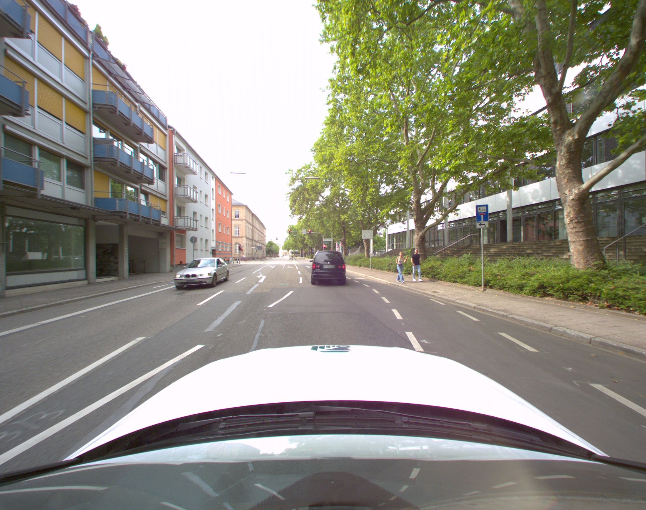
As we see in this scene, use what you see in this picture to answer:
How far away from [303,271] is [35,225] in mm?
15553

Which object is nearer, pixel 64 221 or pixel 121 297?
pixel 121 297

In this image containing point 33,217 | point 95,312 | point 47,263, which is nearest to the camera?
point 95,312

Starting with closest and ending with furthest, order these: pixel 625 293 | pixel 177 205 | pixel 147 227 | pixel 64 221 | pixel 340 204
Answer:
pixel 625 293 < pixel 64 221 < pixel 147 227 < pixel 177 205 < pixel 340 204

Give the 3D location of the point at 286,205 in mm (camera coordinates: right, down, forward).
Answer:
(-5876, -6722, 34509)

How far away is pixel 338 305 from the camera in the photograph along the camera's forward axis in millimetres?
7238

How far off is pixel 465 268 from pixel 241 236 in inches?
2180

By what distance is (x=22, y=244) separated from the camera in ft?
38.8

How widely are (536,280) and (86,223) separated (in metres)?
19.4

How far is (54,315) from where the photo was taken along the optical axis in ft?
21.8

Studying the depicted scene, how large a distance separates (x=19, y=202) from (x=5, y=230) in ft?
3.80

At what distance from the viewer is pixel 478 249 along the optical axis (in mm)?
19587

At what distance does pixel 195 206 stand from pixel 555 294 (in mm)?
29026

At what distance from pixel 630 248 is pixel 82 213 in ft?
83.7

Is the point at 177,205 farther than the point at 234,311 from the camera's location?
Yes

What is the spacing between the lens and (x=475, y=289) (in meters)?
9.47

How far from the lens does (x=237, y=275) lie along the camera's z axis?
1824 cm

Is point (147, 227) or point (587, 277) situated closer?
point (587, 277)

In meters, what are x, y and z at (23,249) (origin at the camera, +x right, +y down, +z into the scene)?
(-14.94, -0.19, 11.86)

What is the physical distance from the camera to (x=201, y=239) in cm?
2818

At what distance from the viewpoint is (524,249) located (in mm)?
15464

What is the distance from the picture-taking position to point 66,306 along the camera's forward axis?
7.90m

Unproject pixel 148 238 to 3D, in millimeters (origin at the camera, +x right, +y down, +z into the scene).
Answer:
(-13968, -1197, 18910)
